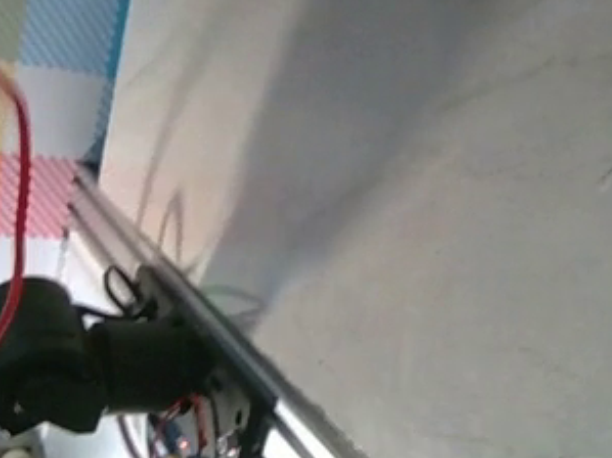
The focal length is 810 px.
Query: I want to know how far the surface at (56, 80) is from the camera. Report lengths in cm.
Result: 75.2
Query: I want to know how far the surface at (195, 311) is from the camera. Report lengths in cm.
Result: 54.5
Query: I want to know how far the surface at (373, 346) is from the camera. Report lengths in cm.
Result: 39.5
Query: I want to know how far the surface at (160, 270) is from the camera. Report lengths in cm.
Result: 60.5
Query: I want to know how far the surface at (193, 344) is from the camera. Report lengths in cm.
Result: 52.6
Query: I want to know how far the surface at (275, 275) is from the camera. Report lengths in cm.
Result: 47.3
